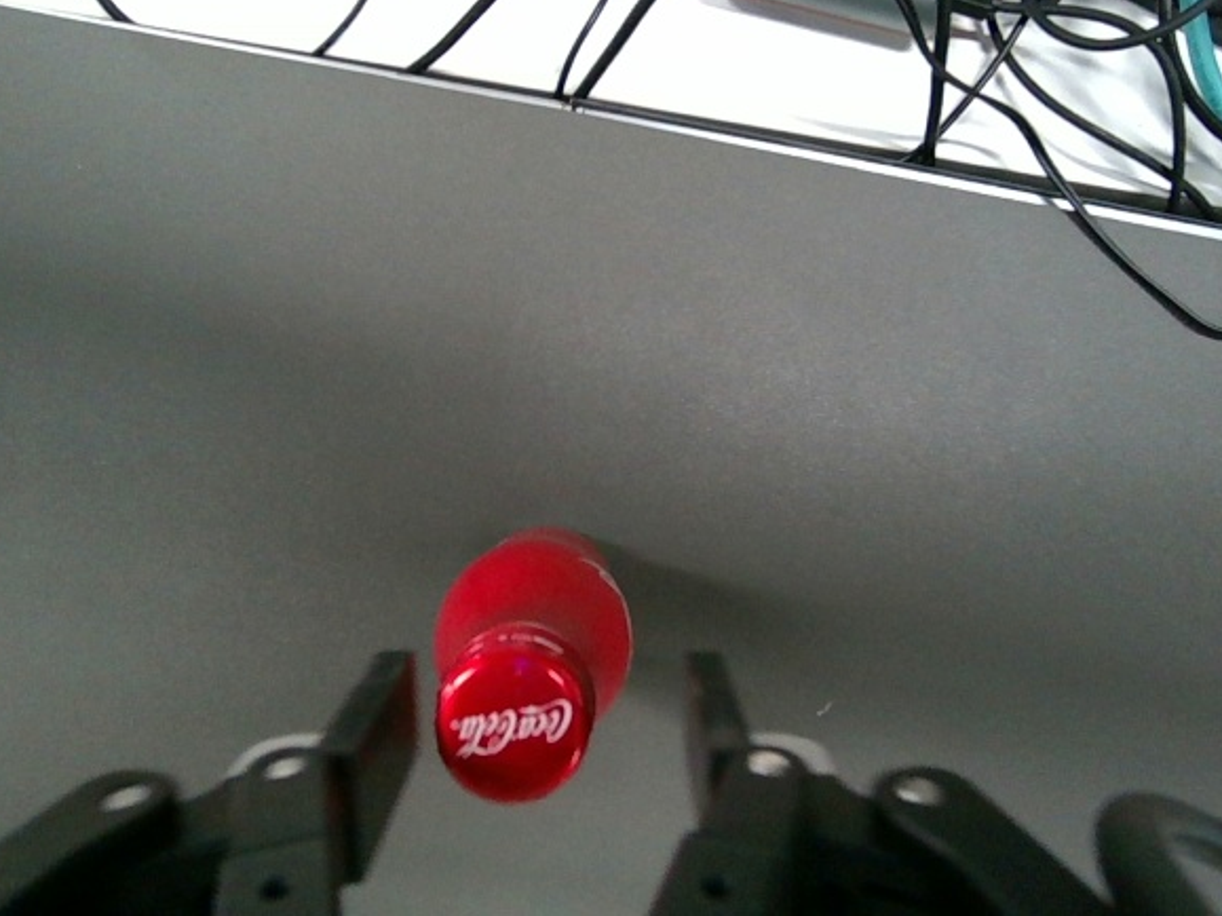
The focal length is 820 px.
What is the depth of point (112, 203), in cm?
33.1
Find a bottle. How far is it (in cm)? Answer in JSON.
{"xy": [535, 625], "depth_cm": 15.3}
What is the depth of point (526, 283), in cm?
33.3
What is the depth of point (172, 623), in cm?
31.2
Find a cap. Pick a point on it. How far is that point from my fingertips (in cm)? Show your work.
Where the fingertips would meet: pixel (538, 690), depth ≈ 15.5 cm
Cap: pixel (518, 695), depth ≈ 14.0 cm
Ahead = object depth - fingertip depth = 14.0 - 15.5 = -1.5 cm
Right of the fingertips ≈ -0.3 cm
Down from the fingertips ≈ -0.4 cm
Distance = sqrt(ahead^2 + right^2 + down^2) = sqrt((-1.5)^2 + (-0.3)^2 + (-0.4)^2) = 1.6 cm
